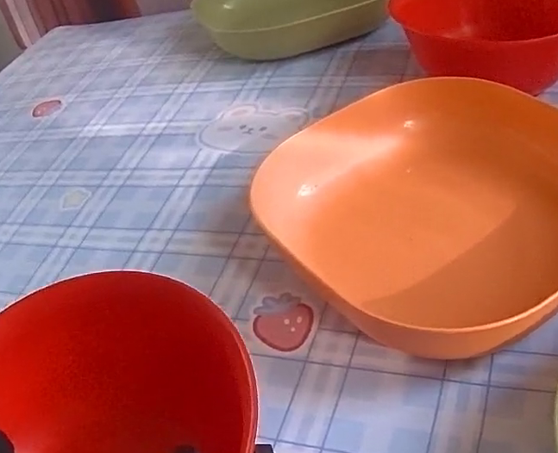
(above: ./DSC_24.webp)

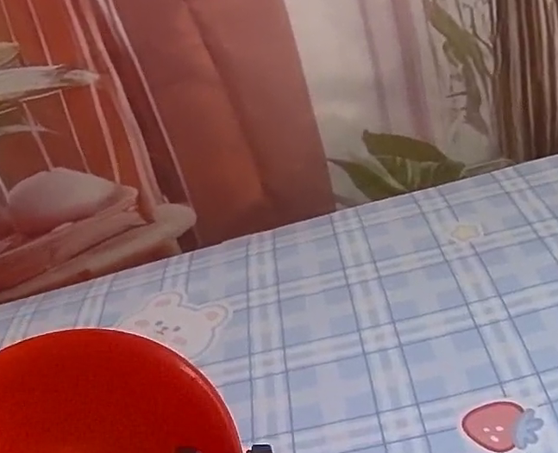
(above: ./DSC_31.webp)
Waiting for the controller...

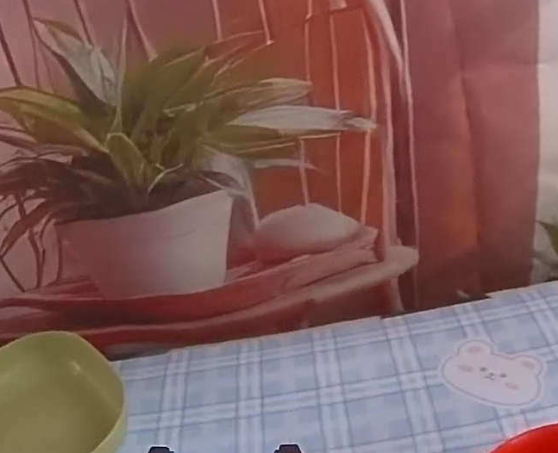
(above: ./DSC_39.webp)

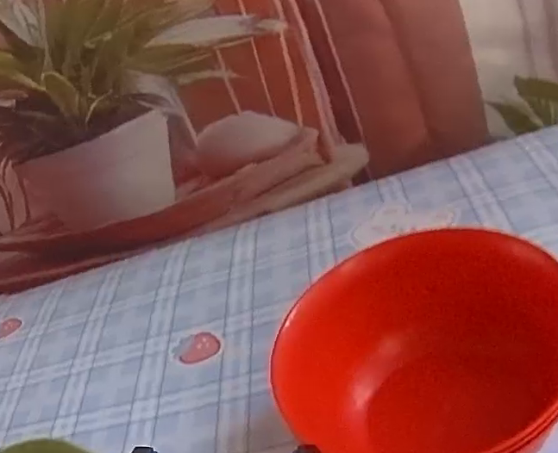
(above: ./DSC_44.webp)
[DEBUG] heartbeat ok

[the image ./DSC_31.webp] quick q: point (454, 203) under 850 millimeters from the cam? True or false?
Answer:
True.
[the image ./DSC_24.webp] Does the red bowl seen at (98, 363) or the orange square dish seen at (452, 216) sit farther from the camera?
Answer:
orange square dish
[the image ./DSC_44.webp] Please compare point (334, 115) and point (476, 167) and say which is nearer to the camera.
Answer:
point (476, 167)
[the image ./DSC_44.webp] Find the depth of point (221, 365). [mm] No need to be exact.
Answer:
338
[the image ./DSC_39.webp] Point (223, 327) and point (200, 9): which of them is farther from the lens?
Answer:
point (223, 327)
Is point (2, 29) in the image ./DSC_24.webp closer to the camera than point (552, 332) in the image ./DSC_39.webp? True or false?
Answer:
False.
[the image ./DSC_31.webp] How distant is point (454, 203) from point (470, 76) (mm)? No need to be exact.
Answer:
148
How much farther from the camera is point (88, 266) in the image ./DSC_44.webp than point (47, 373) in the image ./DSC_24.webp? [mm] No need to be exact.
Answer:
419
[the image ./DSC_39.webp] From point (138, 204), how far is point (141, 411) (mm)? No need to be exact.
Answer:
167
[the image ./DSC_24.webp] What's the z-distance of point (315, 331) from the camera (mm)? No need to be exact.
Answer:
250
